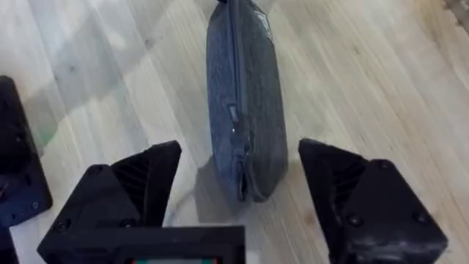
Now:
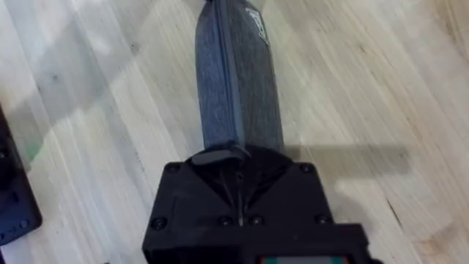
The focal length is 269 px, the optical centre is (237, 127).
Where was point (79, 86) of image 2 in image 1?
[94, 77]
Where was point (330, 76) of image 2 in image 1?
[328, 74]
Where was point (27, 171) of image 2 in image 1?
[40, 156]
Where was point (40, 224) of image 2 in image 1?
[51, 206]
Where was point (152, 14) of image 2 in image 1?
[166, 13]
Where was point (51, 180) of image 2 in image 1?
[63, 165]
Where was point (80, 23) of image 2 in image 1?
[98, 19]
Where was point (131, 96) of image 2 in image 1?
[144, 88]
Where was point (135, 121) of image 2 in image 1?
[147, 111]
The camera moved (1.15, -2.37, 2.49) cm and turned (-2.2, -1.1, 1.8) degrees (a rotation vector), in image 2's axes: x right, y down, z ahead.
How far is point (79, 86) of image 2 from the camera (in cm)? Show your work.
Match in image 1: (94, 77)
Lens distortion: small
Without the rotation = (94, 77) rotated by (2.2, 1.1, -1.8) degrees = (98, 71)
Disparity in x = 98 − 79 = 19 px
Pixels from centre = 98 − 237 = -139 px
Depth = (focal length × move right − pixels from centre × move ahead) ÷ disparity = (269 × 1.15 − (-139) × 2.49) ÷ 19 = (309.35 − (-346.11)) ÷ 19 = 655.46 ÷ 19 = 34.5 cm
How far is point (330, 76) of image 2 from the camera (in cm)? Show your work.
Match in image 1: (328, 74)
Lens distortion: small
Without the rotation = (328, 74) rotated by (2.2, 1.1, -1.8) degrees = (333, 60)
Disparity in y = 60 − 76 = -16 px
Pixels from centre = 60 − 127 = -67 px
Depth = (focal length × move down − pixels from centre × move ahead) ÷ disparity = (269 × (-2.37) − (-67) × 2.49) ÷ (-16) = (-637.53 − (-166.83)) ÷ (-16) = -470.7 ÷ (-16) = 29.4 cm
